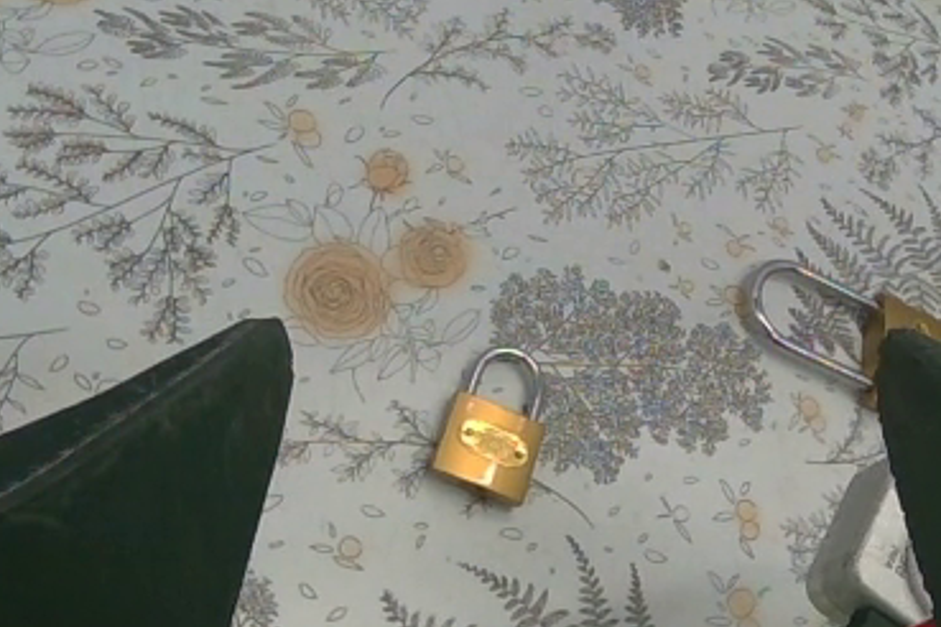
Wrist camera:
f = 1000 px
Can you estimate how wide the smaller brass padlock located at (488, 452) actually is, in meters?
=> about 0.036 m
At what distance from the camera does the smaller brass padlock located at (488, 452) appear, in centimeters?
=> about 36.1 cm
